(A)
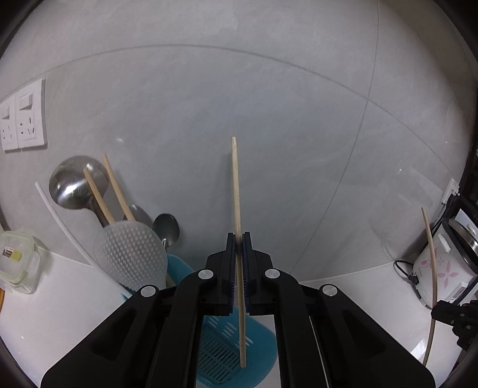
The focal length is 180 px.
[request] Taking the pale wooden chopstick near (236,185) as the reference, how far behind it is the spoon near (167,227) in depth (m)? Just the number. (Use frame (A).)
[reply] 0.036
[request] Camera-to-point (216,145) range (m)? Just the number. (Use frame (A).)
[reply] 0.172
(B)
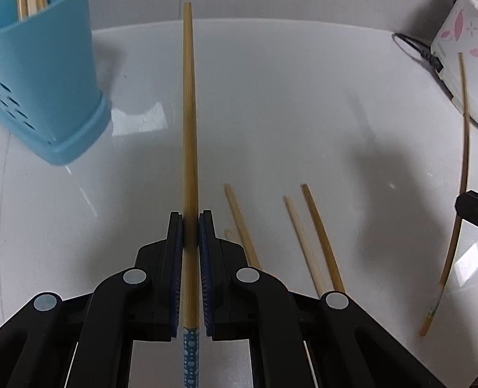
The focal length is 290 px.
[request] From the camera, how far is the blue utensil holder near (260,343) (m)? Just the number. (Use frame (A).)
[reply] 0.143
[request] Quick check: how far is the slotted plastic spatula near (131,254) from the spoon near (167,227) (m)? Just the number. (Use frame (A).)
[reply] 0.054
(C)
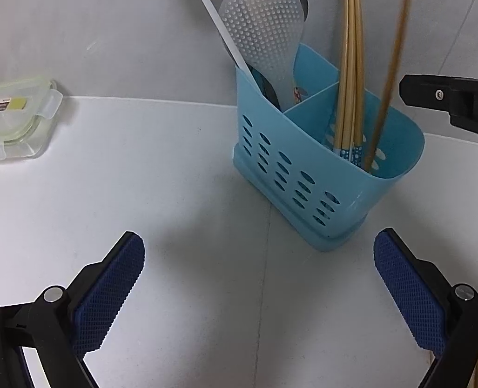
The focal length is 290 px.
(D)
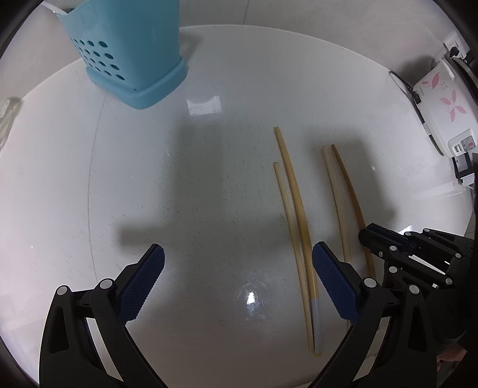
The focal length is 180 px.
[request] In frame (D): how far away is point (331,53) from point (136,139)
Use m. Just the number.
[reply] 0.359
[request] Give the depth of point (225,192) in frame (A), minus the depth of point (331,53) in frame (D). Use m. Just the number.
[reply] -0.033
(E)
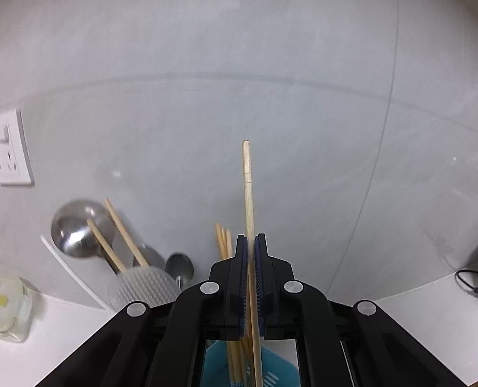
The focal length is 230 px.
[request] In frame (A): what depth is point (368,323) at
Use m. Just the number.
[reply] 0.040
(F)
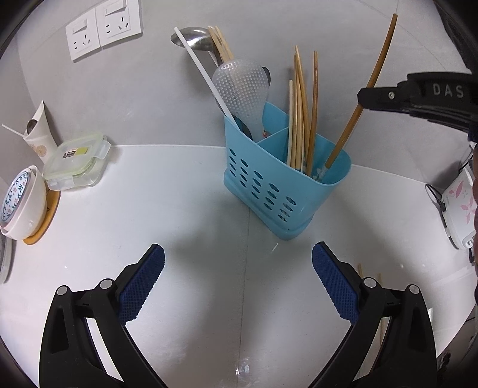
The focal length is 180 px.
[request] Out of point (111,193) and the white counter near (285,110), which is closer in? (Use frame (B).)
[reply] point (111,193)
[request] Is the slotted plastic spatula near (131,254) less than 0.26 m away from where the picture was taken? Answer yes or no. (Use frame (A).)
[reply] yes
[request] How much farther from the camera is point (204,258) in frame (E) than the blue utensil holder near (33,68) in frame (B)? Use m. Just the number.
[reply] 0.144
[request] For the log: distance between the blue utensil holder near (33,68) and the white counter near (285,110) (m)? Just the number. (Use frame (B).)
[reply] 0.230
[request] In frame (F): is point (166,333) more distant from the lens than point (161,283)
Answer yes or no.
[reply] no
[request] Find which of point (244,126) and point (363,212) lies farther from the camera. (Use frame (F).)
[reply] point (363,212)
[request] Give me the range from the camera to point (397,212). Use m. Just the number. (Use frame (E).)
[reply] 0.253
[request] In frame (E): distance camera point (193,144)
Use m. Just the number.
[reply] 0.197
